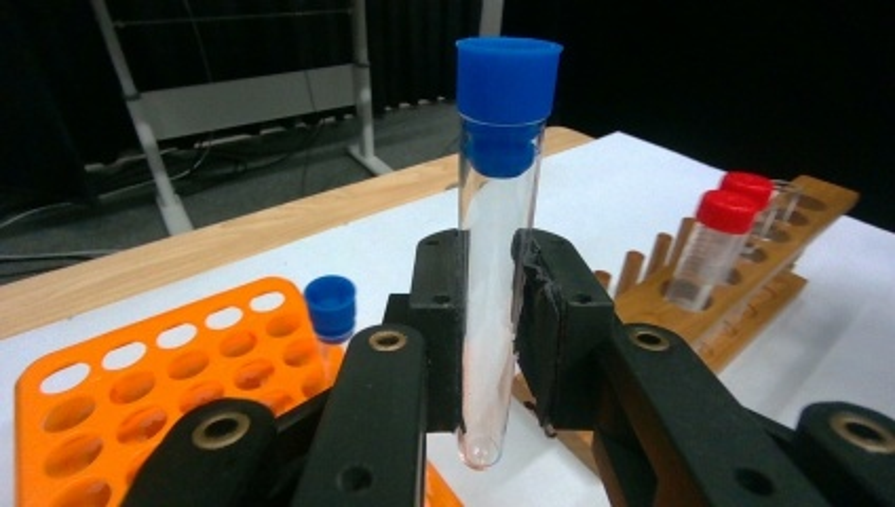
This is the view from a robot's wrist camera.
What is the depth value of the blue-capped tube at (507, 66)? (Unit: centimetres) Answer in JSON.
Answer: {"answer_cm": 5}
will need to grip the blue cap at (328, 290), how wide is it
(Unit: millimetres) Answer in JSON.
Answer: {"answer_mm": 14}
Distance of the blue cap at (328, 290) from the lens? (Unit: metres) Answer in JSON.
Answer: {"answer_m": 0.15}
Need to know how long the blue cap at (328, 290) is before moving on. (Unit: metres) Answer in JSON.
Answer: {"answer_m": 0.02}
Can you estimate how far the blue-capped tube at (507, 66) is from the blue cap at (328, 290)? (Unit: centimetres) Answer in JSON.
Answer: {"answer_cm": 11}
